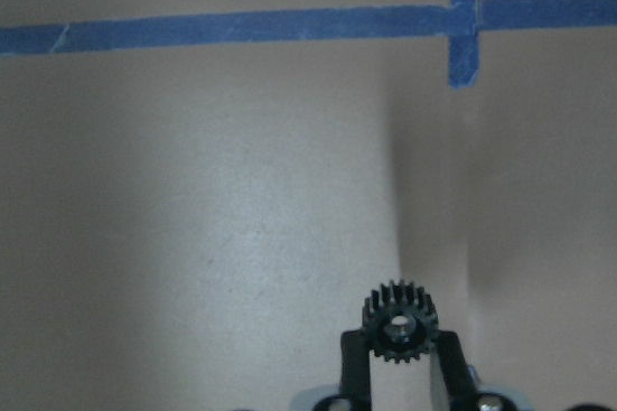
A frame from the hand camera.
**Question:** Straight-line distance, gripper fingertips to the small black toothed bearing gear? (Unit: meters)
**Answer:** 0.012 meters

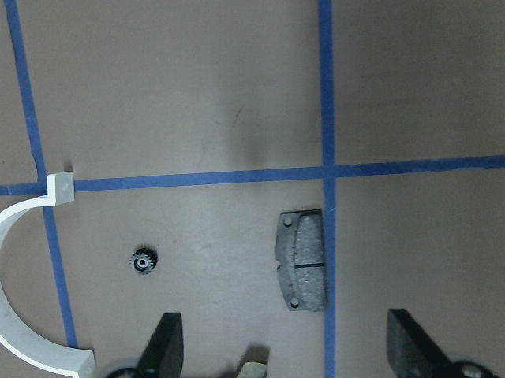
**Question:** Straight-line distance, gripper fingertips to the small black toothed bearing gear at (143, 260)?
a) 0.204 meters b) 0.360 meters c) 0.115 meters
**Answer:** a)

